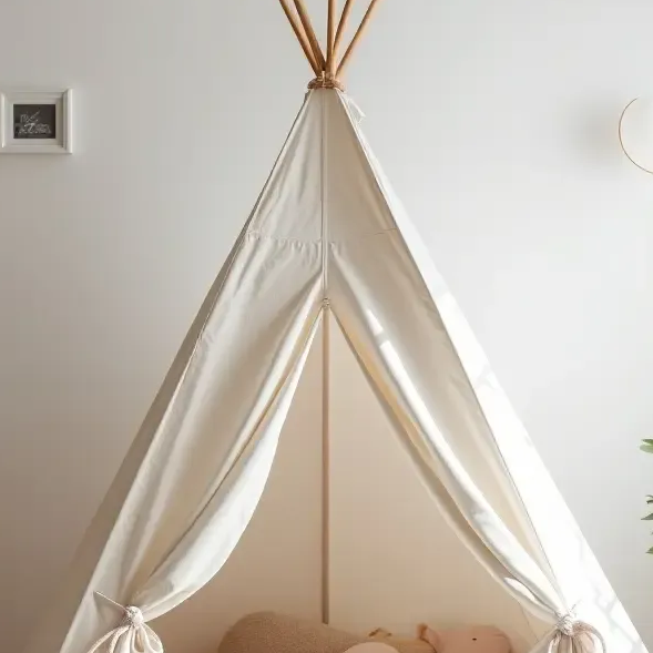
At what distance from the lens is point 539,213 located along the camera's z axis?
4.02 metres

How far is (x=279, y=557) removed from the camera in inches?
155

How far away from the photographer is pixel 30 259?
399 cm

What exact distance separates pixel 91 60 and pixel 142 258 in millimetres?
618

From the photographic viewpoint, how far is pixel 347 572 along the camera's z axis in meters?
3.91

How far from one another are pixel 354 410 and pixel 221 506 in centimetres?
126

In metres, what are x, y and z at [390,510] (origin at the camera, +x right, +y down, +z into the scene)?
(0.19, 0.55, 3.93)

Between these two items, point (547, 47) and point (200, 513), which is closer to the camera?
point (200, 513)

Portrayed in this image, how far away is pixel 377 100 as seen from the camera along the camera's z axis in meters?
4.02

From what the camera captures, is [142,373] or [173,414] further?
[142,373]

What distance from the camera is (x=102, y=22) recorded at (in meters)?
4.03

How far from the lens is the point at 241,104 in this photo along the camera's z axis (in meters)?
4.01

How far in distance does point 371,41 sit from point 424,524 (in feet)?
4.81

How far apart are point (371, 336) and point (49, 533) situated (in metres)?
1.54

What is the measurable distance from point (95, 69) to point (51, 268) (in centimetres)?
62

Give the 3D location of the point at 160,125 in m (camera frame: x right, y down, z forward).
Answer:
(-0.50, -0.61, 4.01)

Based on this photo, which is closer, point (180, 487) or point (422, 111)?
point (180, 487)

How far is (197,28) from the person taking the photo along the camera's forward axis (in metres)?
4.03

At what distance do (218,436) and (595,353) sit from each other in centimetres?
158

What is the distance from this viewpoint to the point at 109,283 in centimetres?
399

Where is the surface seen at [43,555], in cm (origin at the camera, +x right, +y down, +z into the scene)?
(-85, 69, 393)
